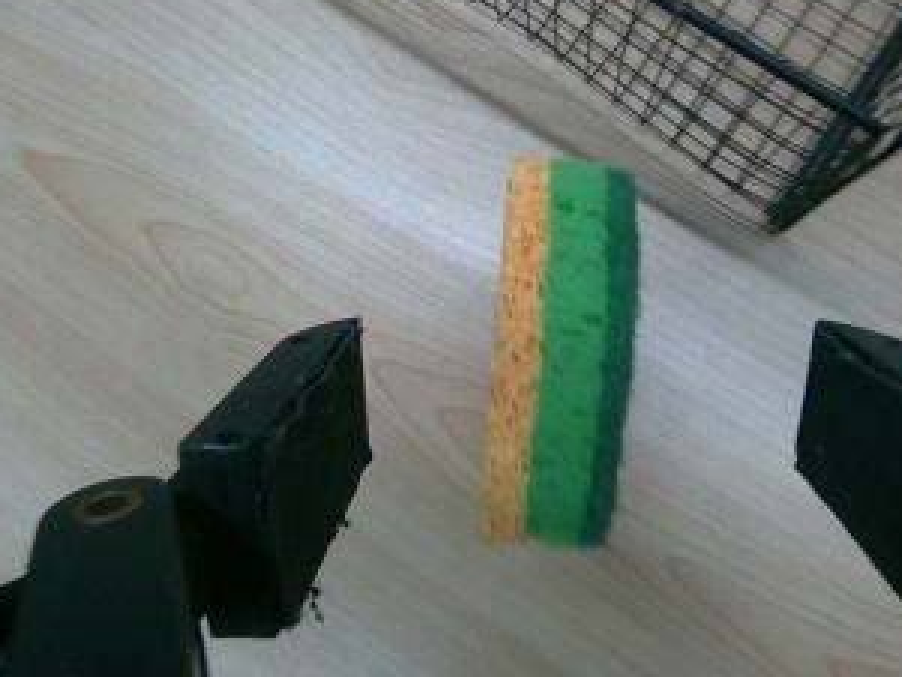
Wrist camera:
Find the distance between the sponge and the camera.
0.124 m
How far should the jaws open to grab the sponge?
0.025 m
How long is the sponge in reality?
0.075 m
